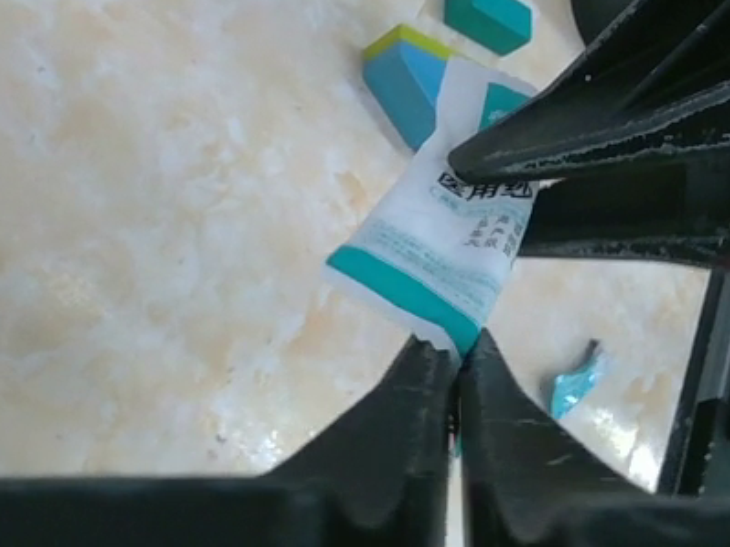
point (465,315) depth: 0.13 m
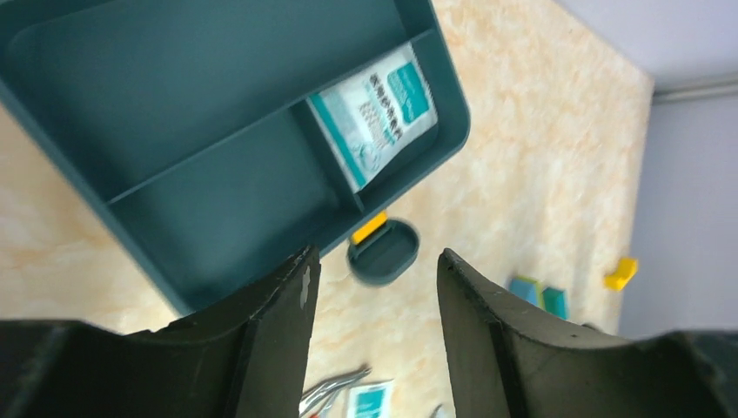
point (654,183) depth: 0.76 m
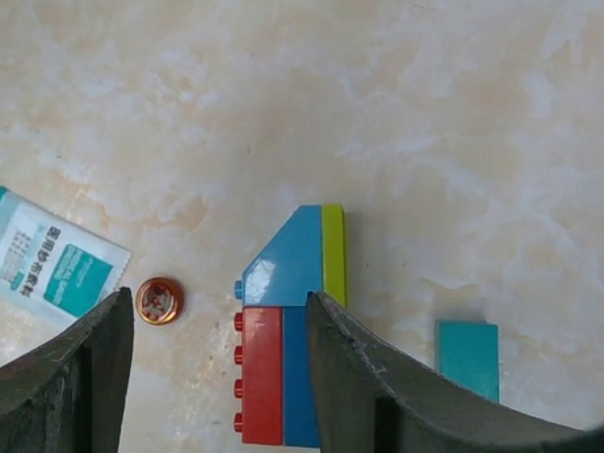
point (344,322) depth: 0.12 m
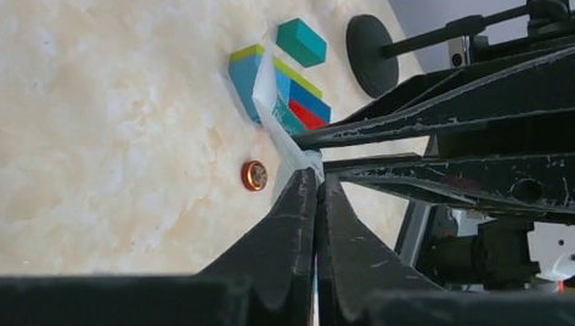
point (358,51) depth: 0.63 m
